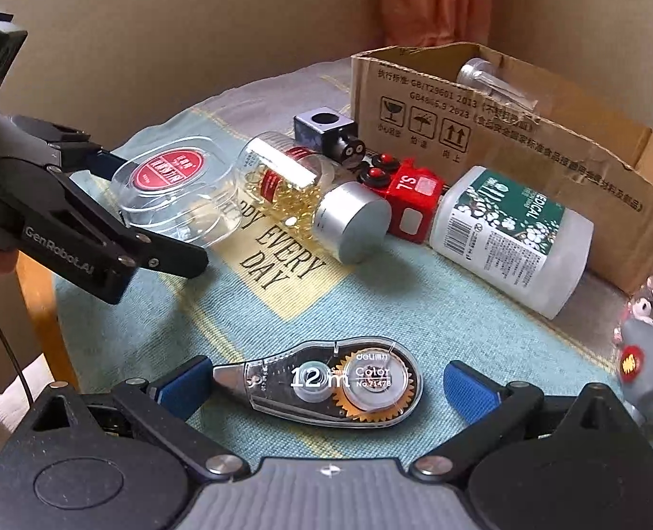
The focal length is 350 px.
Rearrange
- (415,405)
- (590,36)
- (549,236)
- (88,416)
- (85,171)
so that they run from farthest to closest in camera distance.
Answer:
(590,36), (85,171), (549,236), (415,405), (88,416)

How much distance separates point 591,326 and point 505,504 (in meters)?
0.180

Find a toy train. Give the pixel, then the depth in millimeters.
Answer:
(409,195), 195 millimeters

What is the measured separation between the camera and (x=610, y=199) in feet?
0.511

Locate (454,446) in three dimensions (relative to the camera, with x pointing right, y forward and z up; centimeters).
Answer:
(2.6, 6.1, -3.6)

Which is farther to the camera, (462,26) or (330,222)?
(462,26)

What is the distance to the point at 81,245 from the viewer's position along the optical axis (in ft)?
0.362

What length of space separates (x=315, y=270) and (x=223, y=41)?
0.548 meters

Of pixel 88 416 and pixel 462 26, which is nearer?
pixel 88 416

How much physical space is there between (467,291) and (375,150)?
135mm

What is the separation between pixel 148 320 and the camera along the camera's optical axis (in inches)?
6.63

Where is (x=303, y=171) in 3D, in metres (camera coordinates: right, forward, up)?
(-0.012, 0.183, 0.049)

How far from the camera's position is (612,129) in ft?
0.953

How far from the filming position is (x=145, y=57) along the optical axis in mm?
449

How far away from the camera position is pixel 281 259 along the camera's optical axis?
199mm

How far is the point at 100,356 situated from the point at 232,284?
82mm

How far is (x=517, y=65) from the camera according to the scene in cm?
33.5

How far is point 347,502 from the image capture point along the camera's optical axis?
0.154 feet
